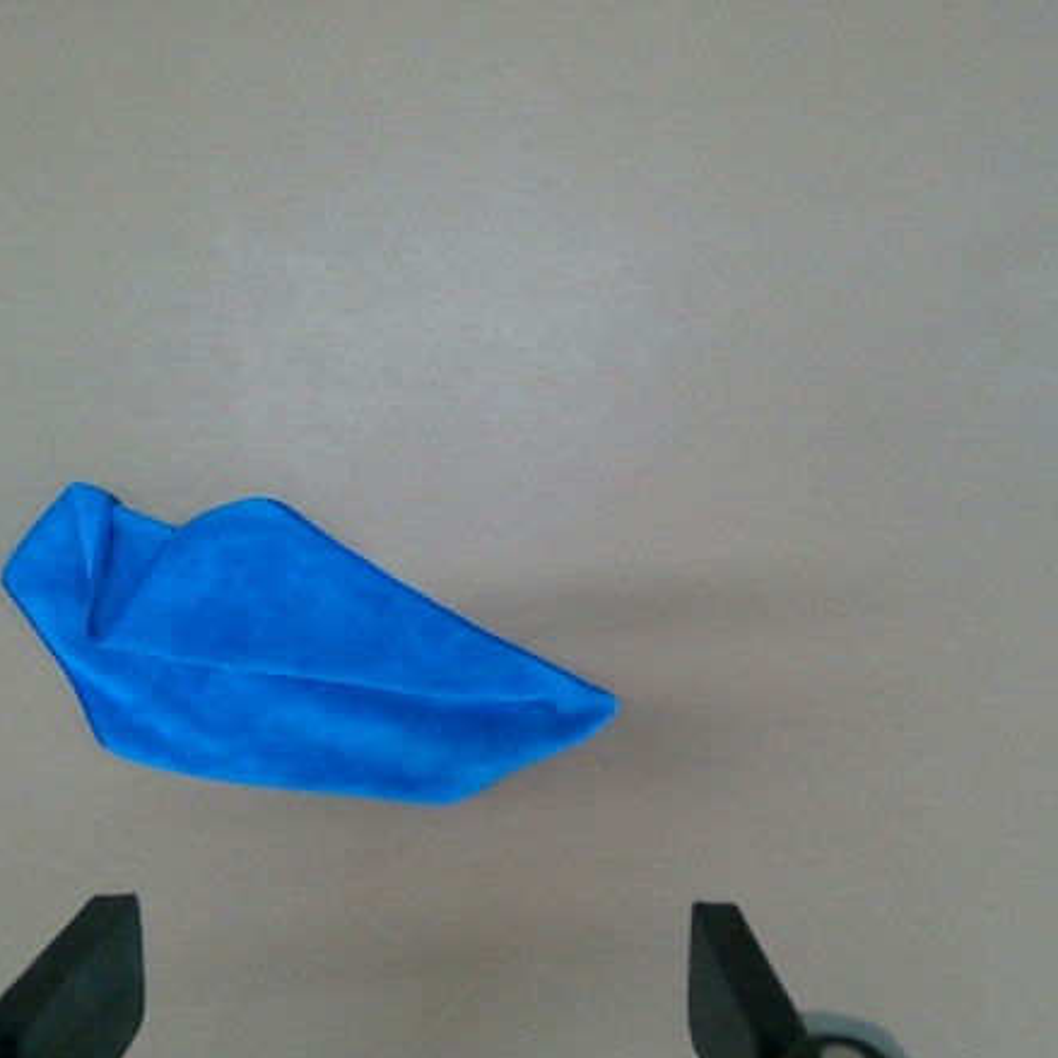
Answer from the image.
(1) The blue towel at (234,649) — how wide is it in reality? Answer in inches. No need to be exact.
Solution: 6 in
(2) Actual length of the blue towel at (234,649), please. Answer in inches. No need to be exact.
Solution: 13 in
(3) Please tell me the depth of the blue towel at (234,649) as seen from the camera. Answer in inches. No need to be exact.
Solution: 22 in
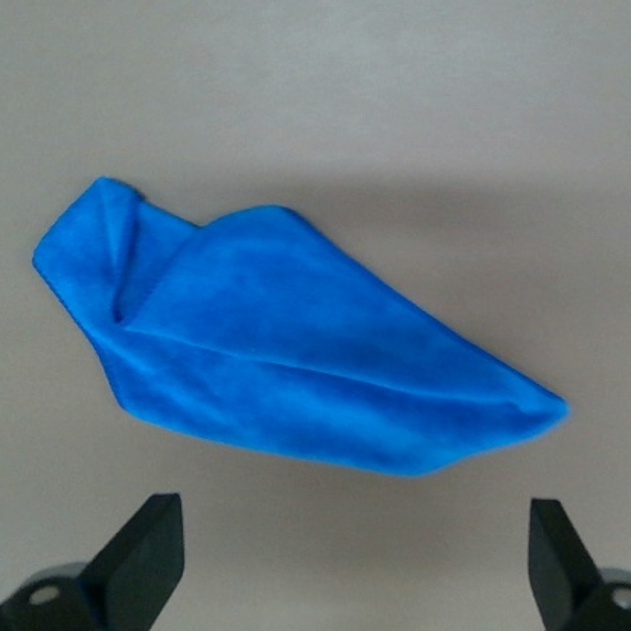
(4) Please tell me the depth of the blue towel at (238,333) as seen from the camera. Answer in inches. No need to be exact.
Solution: 15 in
